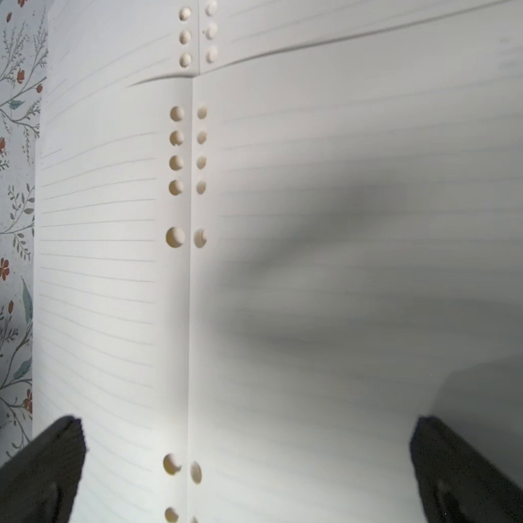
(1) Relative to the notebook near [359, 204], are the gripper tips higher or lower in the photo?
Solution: lower
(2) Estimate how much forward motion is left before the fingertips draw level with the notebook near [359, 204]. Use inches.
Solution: ~1.8 in
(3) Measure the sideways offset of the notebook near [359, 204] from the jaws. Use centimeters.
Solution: right by 3.6 cm
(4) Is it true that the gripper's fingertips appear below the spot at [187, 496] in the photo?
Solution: no
